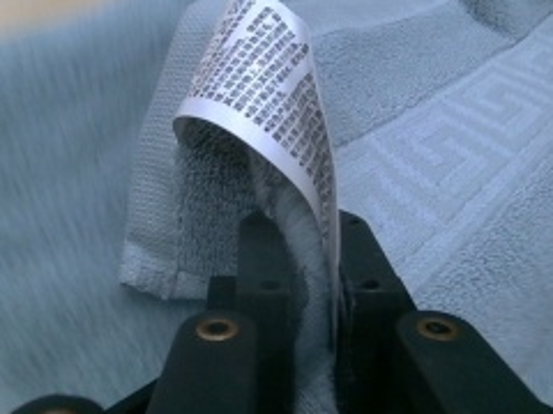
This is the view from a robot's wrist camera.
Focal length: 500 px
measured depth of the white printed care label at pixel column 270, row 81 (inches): 3.5
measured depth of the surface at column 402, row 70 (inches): 7.7
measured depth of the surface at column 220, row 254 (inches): 4.5
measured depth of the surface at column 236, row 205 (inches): 4.3
